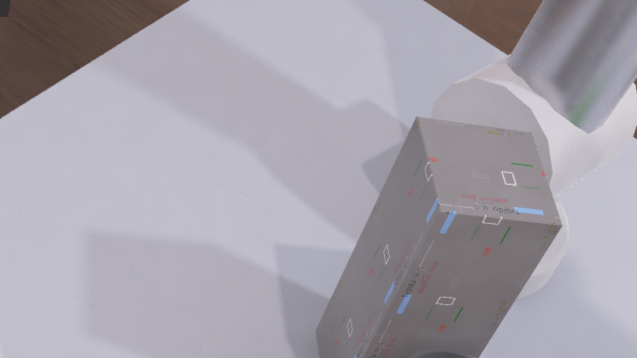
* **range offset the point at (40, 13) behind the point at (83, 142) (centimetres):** 140.1
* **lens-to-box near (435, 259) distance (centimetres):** 69.5
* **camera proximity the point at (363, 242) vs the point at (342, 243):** point at (363, 242)
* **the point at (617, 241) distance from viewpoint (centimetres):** 101.2
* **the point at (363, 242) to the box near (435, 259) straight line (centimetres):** 9.2
